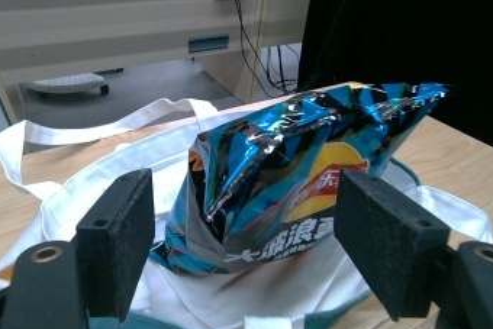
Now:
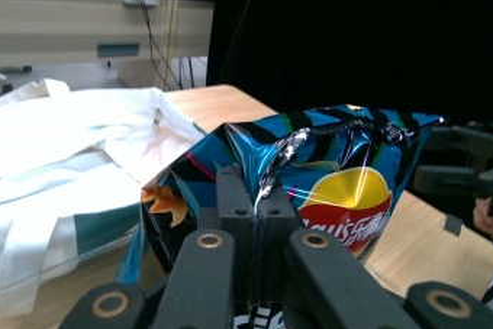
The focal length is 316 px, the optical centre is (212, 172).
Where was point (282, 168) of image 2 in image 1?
moved
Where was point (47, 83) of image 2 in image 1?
[191, 103]
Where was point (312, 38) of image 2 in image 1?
[437, 12]
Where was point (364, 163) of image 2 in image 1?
moved
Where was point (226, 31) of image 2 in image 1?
[326, 13]
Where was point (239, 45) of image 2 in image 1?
[341, 28]
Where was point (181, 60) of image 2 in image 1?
[270, 48]
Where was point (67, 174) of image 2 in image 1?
hidden
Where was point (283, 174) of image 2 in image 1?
moved
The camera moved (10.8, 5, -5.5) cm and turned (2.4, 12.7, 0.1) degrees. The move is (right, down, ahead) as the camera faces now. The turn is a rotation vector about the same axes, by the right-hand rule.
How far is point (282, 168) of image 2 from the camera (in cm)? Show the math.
Match in image 1: it moved, so can't triangulate
Estimated depth ≈ 11.4 cm
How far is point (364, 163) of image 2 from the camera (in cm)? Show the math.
Match in image 1: it moved, so can't triangulate
Estimated depth ≈ 13.6 cm
